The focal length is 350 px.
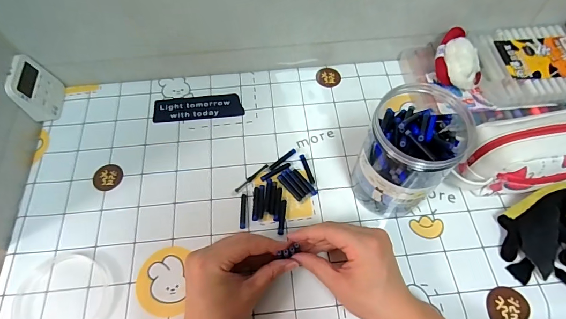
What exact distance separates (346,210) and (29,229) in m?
0.412

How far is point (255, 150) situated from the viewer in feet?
1.664

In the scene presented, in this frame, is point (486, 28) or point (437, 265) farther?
point (486, 28)

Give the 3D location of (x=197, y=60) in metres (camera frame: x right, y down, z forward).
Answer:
(-0.137, -0.158, 0.555)

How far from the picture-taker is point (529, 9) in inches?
20.98

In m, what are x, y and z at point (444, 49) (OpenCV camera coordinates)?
(0.239, -0.163, 0.514)

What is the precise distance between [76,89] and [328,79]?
41.3 cm

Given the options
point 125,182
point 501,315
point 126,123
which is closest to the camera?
point 501,315

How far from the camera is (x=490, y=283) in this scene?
0.415 metres

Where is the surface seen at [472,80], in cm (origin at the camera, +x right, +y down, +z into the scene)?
(27.1, -11.3, 49.6)

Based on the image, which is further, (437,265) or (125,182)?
(125,182)

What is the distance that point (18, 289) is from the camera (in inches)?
16.00

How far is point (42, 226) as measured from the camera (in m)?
0.450

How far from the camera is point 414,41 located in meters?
0.560

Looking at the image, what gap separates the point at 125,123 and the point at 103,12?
15.8 centimetres

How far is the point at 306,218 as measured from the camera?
455 mm

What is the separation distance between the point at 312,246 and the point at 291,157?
0.454 feet

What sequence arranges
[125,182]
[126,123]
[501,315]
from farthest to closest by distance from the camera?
[126,123] > [125,182] > [501,315]

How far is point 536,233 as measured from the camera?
0.426 metres

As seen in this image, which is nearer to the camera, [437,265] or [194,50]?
[437,265]

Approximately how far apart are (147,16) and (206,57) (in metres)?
0.102

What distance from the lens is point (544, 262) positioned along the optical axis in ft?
1.371

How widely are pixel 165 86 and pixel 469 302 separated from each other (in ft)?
1.731
